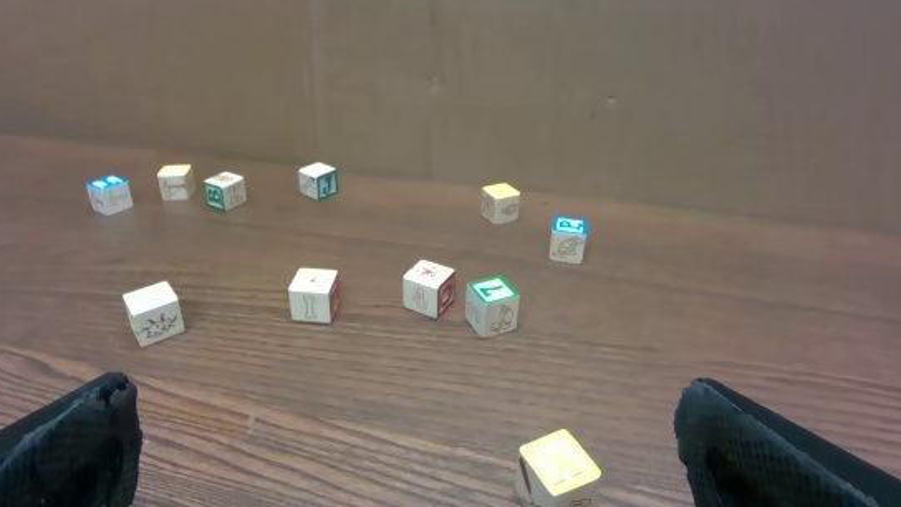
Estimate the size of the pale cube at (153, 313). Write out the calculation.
Real size ≈ 3.9 cm
Edge pixels: (145, 287), (162, 339)
Size in the image = √((162 - 145)² + (339 - 287)²) = 55 px
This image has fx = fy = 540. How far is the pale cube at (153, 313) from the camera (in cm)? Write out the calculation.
Distance from the camera = focal length · real size / size in the image = 540 · 3.9 / 55 = 38.3 cm
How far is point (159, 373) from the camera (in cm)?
35.5
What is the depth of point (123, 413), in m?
0.088
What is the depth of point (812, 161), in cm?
54.1
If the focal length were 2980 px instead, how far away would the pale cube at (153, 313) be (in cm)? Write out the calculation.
Distance from the camera = focal length · real size / size in the image = 2980 · 3.9 / 55 = 211.3 cm
